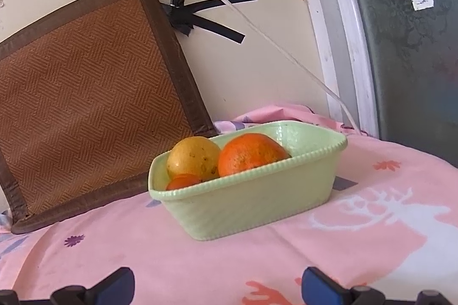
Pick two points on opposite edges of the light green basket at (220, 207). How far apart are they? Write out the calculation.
True size ≈ 14.6 cm
Edge pixels: (162, 203), (341, 151)
Size in the image = sqrt((341 - 162)^2 + (203 - 151)^2) = 186 px
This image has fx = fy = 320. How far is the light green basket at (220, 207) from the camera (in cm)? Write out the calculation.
Depth = focal length * true size / size in the image = 320 * 14.6 / 186 = 25.1 cm
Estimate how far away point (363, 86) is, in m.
0.477
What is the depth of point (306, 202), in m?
0.260
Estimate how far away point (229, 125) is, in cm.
52.4
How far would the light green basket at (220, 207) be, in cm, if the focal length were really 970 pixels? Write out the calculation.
Depth = focal length * true size / size in the image = 970 * 14.6 / 186 = 76.1 cm
